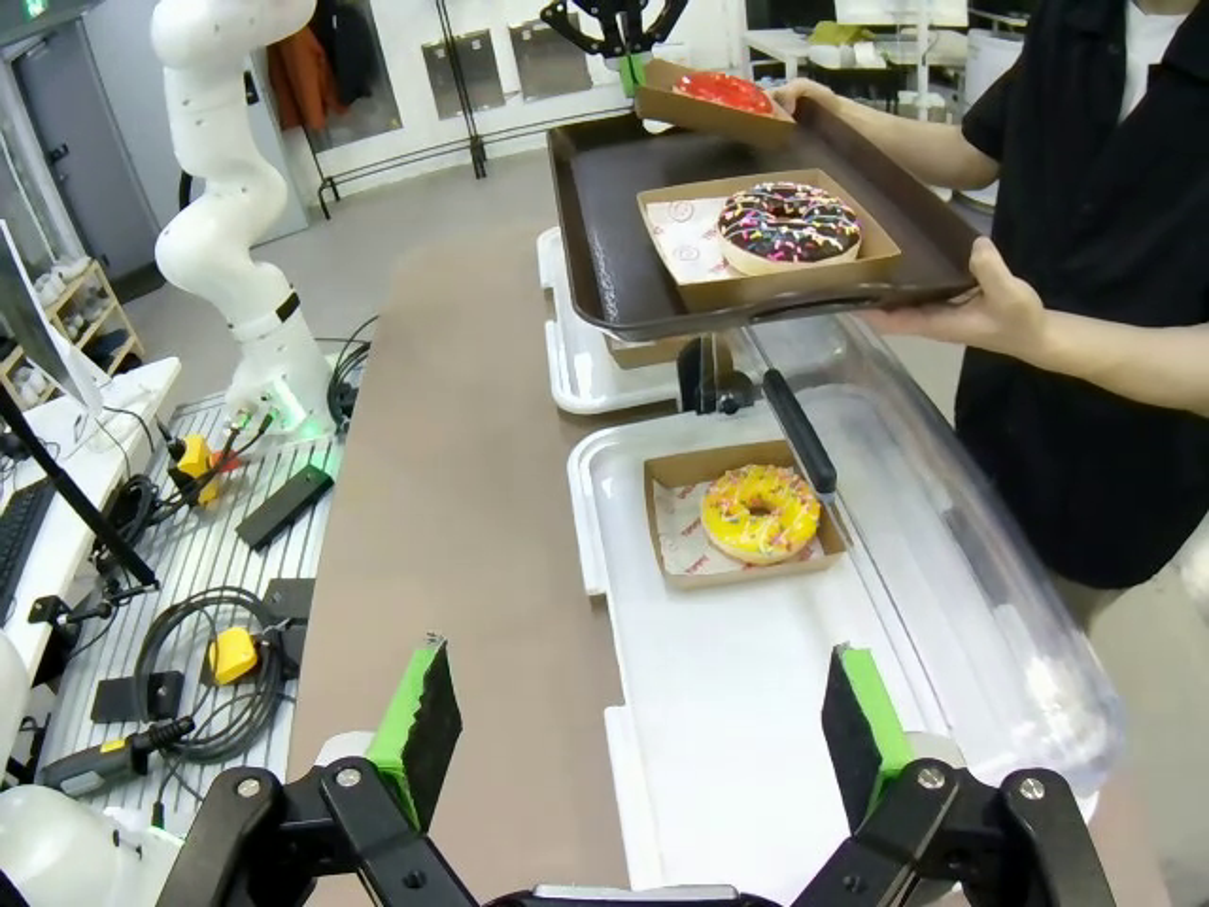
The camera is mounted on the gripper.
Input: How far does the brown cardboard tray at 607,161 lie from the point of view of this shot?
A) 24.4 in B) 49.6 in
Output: A) 24.4 in
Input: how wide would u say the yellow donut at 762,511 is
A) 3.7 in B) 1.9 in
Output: A) 3.7 in
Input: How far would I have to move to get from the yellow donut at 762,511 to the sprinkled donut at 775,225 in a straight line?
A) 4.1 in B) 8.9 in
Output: B) 8.9 in
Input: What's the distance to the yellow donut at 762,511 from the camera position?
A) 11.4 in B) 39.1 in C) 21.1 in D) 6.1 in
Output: C) 21.1 in
